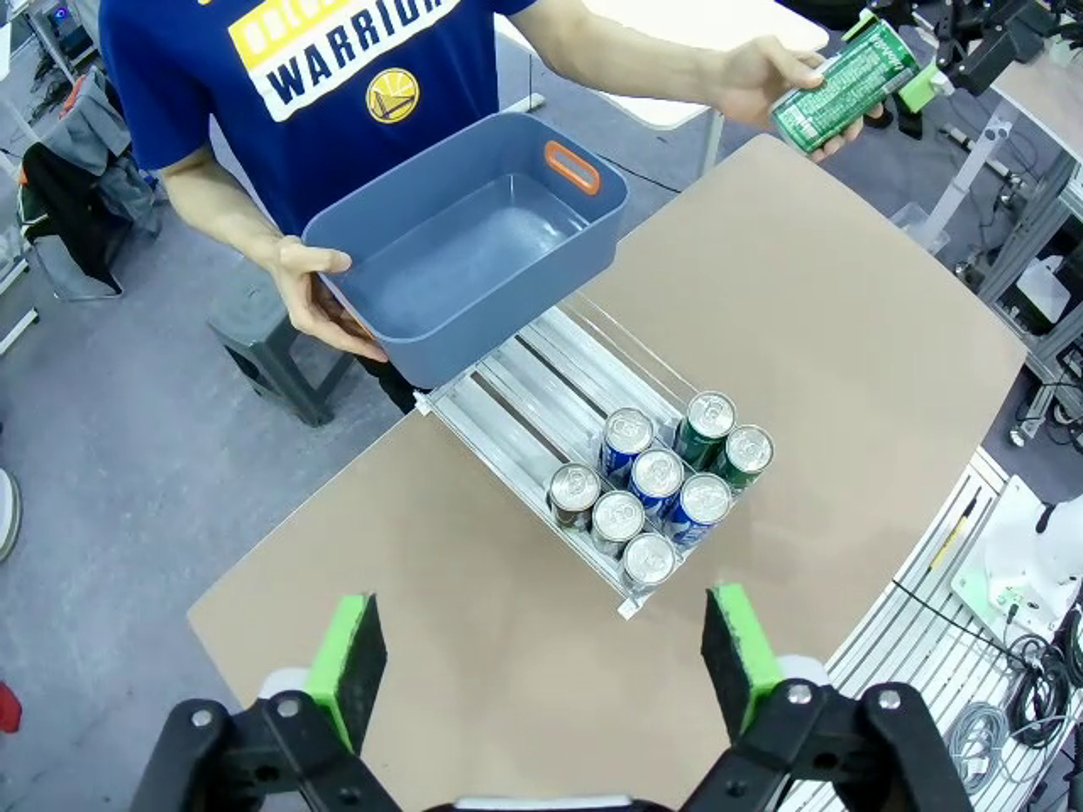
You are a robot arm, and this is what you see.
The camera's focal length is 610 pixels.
- In the real world, how wide is the blue-grey plastic bin near (483,229)? Roughly is fine. Tell me briefly.
- Somewhere near 29 centimeters.
- How wide is the blue-and-white can near (655,469), so I know how far to open the claw? Roughly is fine. Tell me briefly.
- 5 centimeters wide.
- Checking: how far is the blue-and-white can near (655,469) from the blue-grey plastic bin near (483,229)? Roughly is fine. Answer in a sentence.
- The distance is about 32 centimeters.
